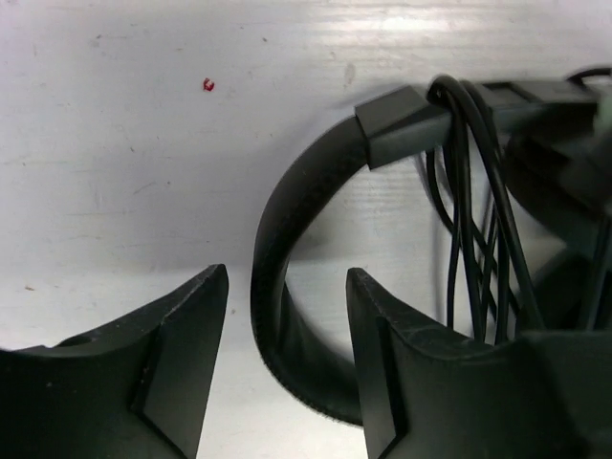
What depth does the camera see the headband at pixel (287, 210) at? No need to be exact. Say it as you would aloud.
one hundred twenty millimetres
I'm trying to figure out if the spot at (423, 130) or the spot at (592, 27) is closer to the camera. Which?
the spot at (423, 130)
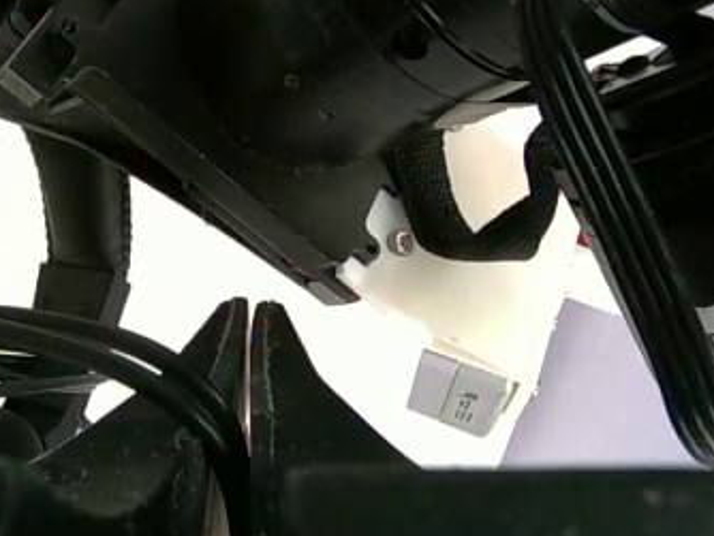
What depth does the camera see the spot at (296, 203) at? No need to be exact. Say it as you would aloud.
one hundred seventy-five millimetres
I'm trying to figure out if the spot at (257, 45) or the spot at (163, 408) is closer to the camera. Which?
the spot at (163, 408)
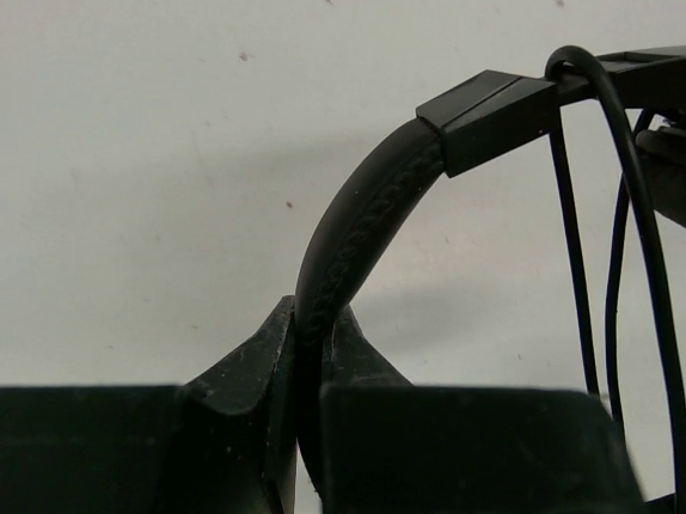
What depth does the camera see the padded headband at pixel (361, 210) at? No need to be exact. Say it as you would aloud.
ninety-nine millimetres
